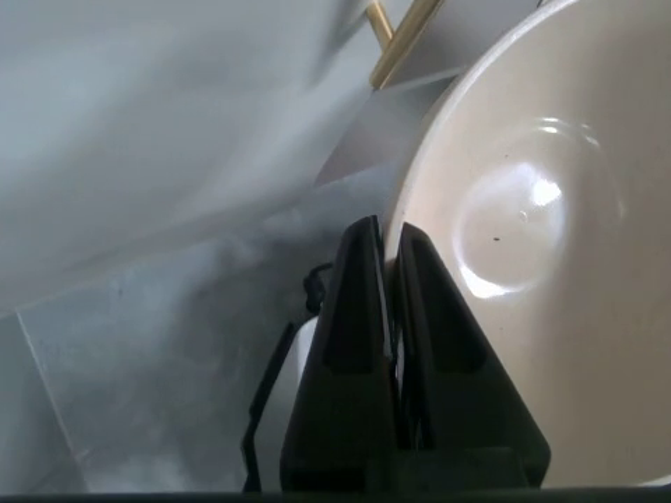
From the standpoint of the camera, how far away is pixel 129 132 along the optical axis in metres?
0.270

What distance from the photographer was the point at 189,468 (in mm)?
738

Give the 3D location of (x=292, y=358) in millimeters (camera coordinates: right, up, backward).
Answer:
(-52, -134, -573)

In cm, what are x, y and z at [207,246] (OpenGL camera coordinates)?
(-21.7, 0.8, -79.1)

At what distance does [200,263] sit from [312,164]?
1.161 ft

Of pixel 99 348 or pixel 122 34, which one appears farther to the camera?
pixel 99 348

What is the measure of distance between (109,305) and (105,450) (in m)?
0.224

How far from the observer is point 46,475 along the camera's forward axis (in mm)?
600

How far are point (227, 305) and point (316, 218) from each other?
0.741 ft

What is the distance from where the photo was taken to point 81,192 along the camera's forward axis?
327mm

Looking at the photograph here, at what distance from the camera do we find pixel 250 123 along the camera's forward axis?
336 mm

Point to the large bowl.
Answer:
[618,236]

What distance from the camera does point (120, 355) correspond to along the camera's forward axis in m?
0.733

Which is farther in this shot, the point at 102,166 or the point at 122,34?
the point at 102,166

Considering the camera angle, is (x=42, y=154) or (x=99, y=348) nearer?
(x=42, y=154)

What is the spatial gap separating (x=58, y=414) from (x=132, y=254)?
0.294 meters

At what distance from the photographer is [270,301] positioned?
81.4 centimetres

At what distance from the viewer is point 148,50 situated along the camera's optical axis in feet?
0.676
